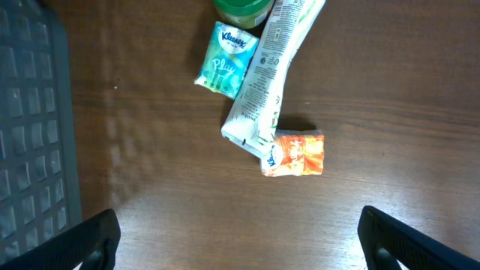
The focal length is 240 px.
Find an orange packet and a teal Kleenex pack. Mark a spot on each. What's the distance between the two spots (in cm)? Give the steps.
Orange packet: at (294, 158), depth ~ 29.3 cm
Teal Kleenex pack: at (232, 45), depth ~ 26.8 cm
Difference across the image ~ 14.7 cm
Depth difference = 29.3 - 26.8 = 2.5 cm
Distance = sqrt(difference across the image**2 + depth difference**2) = sqrt(14.7**2 + 2.5**2) = 14.9 cm
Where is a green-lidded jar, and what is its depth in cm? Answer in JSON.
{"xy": [244, 12], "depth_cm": 22.3}
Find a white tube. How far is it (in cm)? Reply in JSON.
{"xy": [249, 127], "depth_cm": 28.1}
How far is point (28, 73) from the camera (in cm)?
24.0
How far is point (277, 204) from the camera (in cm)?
33.2
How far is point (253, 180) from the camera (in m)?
0.328
